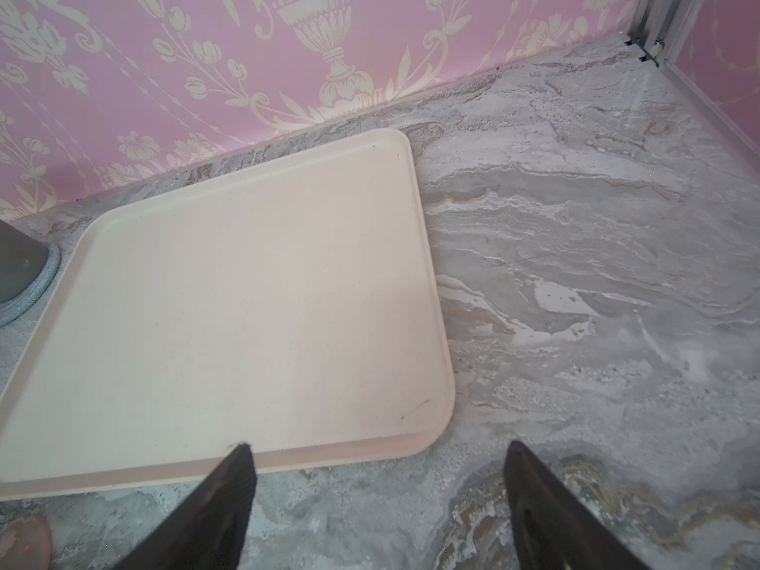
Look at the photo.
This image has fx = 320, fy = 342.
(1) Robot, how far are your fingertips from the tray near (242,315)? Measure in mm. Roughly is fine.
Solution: 202
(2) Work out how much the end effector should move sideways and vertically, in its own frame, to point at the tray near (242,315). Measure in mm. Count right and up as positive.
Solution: -107, -57
